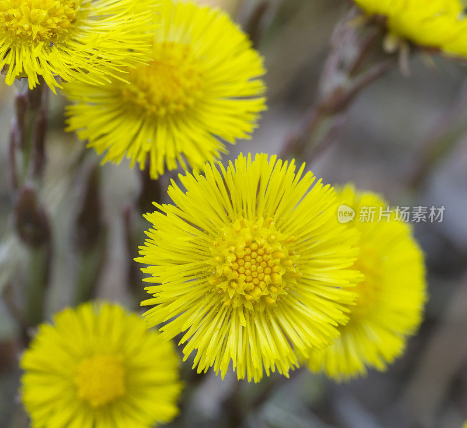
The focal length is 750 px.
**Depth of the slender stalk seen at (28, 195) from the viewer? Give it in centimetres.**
10.6

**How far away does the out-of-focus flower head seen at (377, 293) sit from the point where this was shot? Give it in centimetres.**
10.6

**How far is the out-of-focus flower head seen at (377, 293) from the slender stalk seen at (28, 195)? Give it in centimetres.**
5.1

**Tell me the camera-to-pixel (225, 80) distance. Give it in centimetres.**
10.1

